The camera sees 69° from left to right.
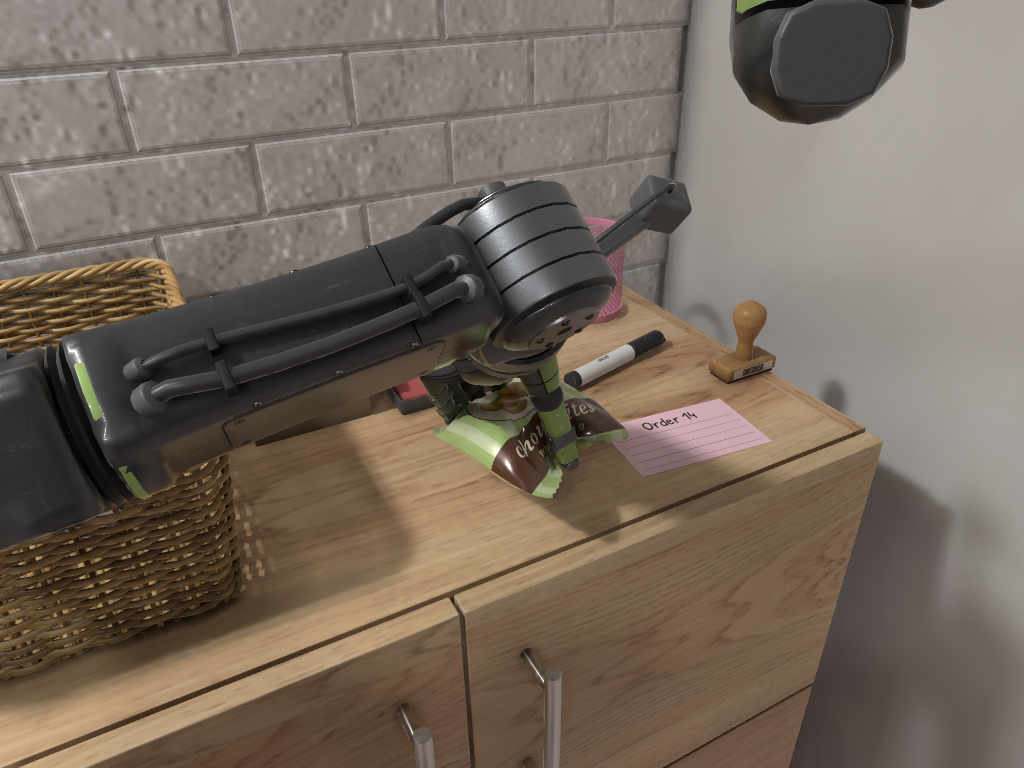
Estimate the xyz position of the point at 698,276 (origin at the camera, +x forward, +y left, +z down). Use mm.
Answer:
(984, -248, -143)

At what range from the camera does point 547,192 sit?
33.4 cm

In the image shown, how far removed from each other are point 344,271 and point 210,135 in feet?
1.58

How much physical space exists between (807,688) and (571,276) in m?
0.67

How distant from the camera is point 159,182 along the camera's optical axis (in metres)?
0.69

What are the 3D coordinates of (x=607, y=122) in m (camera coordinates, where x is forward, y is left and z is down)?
(0.889, -0.115, -0.314)

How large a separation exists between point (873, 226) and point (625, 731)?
534 millimetres

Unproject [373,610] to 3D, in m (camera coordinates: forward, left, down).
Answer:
(0.480, 0.090, 0.147)

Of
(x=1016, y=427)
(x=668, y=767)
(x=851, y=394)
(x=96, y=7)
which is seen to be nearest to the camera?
(x=96, y=7)

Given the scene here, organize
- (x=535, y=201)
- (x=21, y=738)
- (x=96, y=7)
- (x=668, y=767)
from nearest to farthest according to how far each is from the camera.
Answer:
(x=535, y=201) → (x=21, y=738) → (x=96, y=7) → (x=668, y=767)

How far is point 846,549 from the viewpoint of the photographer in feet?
2.27

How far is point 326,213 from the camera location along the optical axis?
2.546ft

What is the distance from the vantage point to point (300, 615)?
0.48m

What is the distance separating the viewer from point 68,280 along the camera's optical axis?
65.2 cm

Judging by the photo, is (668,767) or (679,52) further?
(679,52)

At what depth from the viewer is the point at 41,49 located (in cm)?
60.5

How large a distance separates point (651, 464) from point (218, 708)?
35.8 cm

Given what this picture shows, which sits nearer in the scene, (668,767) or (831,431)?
(831,431)

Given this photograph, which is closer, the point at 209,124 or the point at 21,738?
the point at 21,738

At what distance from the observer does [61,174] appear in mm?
650

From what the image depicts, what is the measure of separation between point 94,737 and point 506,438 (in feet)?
0.96

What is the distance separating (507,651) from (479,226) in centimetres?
31.9

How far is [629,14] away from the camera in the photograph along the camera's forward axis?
83.8 cm
